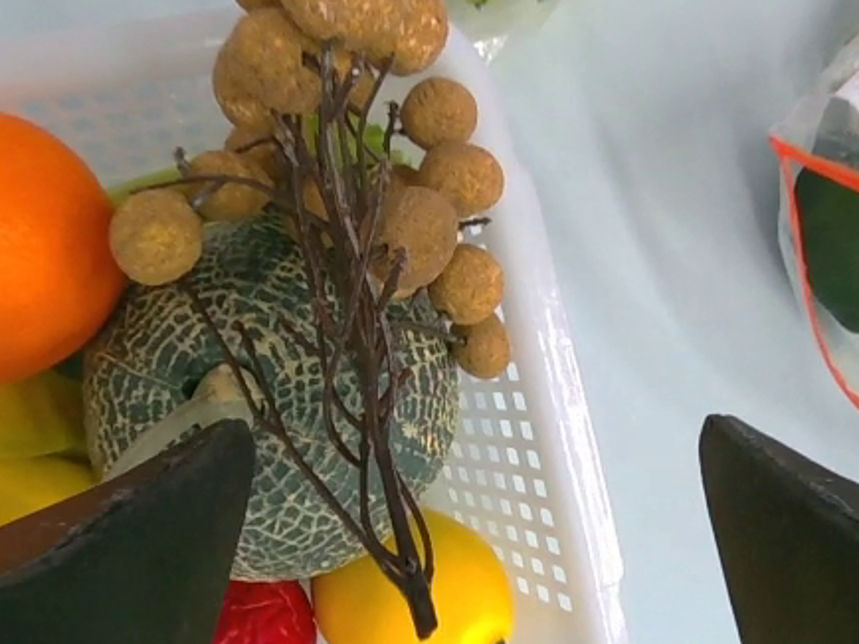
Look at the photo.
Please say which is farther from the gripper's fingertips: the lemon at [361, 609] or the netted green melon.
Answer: lemon
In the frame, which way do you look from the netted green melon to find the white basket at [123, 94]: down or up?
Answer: up
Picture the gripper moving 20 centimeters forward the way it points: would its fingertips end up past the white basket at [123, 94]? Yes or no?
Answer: yes
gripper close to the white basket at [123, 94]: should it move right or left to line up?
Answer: left
